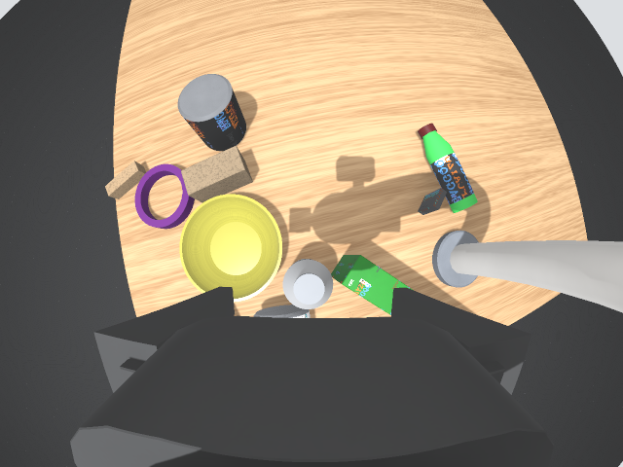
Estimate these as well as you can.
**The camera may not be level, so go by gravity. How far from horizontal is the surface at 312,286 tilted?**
0 deg

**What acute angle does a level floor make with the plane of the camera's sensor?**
5 deg

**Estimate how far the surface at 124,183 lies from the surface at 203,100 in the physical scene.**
7.8 in

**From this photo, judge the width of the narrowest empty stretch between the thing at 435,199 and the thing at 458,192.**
0.8 in

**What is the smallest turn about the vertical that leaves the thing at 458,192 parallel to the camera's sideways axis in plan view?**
65 deg

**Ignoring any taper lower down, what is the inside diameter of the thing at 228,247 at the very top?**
5.3 in

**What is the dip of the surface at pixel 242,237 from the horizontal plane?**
0 deg

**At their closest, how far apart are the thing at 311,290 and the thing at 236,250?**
0.5 in

